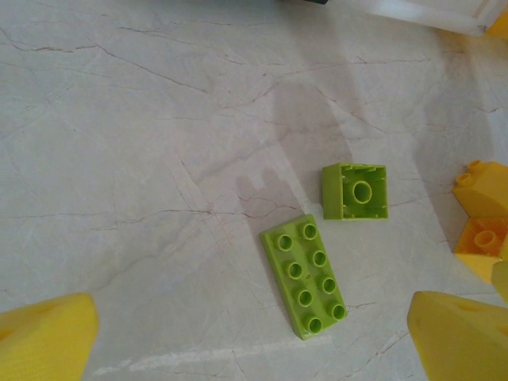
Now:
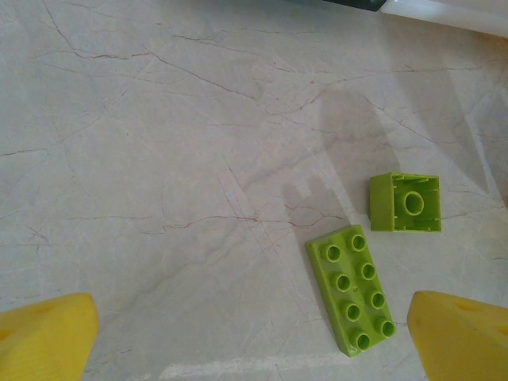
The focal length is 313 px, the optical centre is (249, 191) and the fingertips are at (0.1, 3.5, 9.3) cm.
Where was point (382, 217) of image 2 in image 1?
[332, 206]
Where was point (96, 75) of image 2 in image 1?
[38, 68]
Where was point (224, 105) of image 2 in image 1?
[175, 98]
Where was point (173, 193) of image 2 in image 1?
[124, 188]
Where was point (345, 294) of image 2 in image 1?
[298, 281]
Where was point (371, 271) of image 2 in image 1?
[323, 258]
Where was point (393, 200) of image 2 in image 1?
[342, 190]
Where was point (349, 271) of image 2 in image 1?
[302, 259]
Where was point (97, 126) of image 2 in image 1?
[41, 122]
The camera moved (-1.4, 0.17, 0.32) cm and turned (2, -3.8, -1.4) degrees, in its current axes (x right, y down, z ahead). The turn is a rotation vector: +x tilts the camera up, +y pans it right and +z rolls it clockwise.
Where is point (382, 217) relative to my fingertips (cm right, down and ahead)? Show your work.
Match in image 1: (332, 206)
Lens distortion: small
Without the rotation = (332, 206) rotated by (-2, 3.8, 1.4) degrees = (354, 220)
Disparity in x = 354 − 382 = -28 px
Pixels from centre = 354 − 249 = 105 px
Depth = (focal length × move right − pixels from centre × move ahead) / disparity = (313 × (-1.4) − 105 × 0.32) / (-28) = (-438.2 − 33.6) / (-28) = -471.8 / (-28) = 16.9 cm
Right of the camera = (x − centre x) × depth / focal length = (382 − 249) × 16.9 / 313 = 7.2 cm
Down from the camera = (y − centre y) × depth / focal length = (217 − 191) × 16.9 / 313 = 1.4 cm
From the fingertips = (right, down, depth) − fingertips = (7.2, 1.4, 16.9) − (0.1, 3.5, 9.3) = (7.1, -2.1, 7.6) cm
Is that point where the fingertips would close? no
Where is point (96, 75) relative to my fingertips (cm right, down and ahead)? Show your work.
Match in image 1: (38, 68)
Lens distortion: small
Without the rotation = (38, 68) rotated by (-2, 3.8, 1.4) degrees = (72, 81)
Disparity in x = 72 − 96 = -24 px
Pixels from centre = 72 − 249 = -177 px
Depth = (focal length × move right − pixels from centre × move ahead) / disparity = (313 × (-1.4) − (-177) × 0.32) / (-24) = (-438.2 − (-56.64)) / (-24) = -381.56 / (-24) = 15.9 cm
Right of the camera ≈ -7.9 cm
Down from the camera ≈ -6.0 cm
From the fingertips = (right, down, depth) − fingertips = (-7.9, -6.0, 15.9) − (0.1, 3.5, 9.3) = (-8.0, -9.5, 6.6) cm
Is that point where the fingertips would close? no
